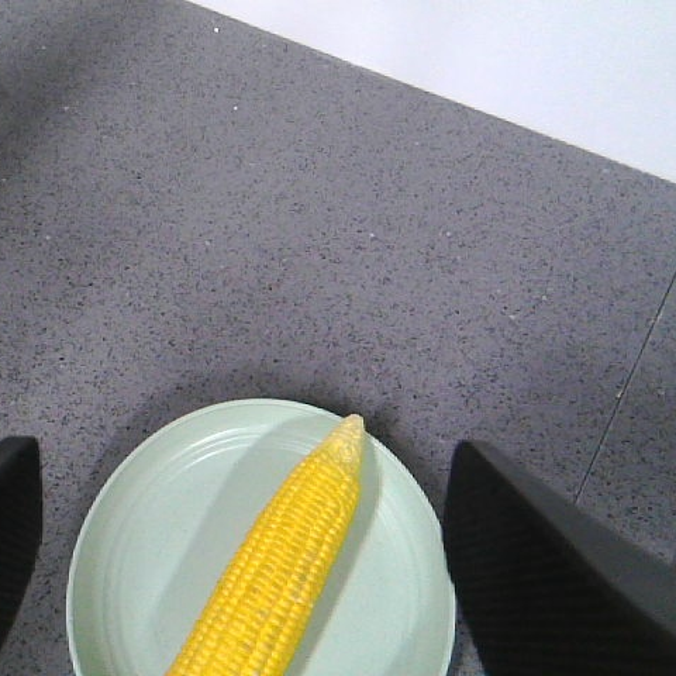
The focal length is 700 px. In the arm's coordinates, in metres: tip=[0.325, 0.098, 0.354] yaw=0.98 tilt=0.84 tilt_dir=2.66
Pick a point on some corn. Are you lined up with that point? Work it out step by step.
Corn: at (251, 626)
Where the gripper would land if lowered vertically: (298, 605)
Gap right in the image ≈ -0.021 m
Gap up in the image ≈ -0.009 m
Image right, in the arm's axes = (cos(yaw), sin(yaw)) = (cos(0.98), sin(0.98)) = (0.557, 0.830)
Image up, in the arm's axes = (-sin(yaw), cos(yaw)) = (-0.830, 0.557)
Move = gap right × image right + gap up × image up = -0.021 × (0.557, 0.830) + (-0.009) × (-0.830, 0.557) = (-0.004, -0.022) m
New position = tip + move = (0.325, 0.098) + (-0.004, -0.022) = (0.321, 0.076) m
Distance to move = √((-0.004)² + (-0.022)²) = 0.022 m
Lined up (within 0.02 m)? 0.022 ≥ 0.02, so no
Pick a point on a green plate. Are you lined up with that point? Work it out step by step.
Green plate: at (172, 514)
Where the gripper would land if lowered vertically: (298, 605)
Gap right in the image ≈ -0.070 m
Gap up in the image ≈ 0.049 m
Image right, in the arm's axes = (cos(yaw), sin(yaw)) = (cos(0.98), sin(0.98)) = (0.557, 0.830)
Image up, in the arm's axes = (-sin(yaw), cos(yaw)) = (-0.830, 0.557)
Move = gap right × image right + gap up × image up = -0.070 × (0.557, 0.830) + 0.049 × (-0.830, 0.557) = (-0.080, -0.031) m
New position = tip + move = (0.325, 0.098) + (-0.080, -0.031) = (0.245, 0.067) m
Distance to move = √((-0.080)² + (-0.031)²) = 0.086 m
Lined up (within 0.02 m)? 0.086 ≥ 0.02, so no
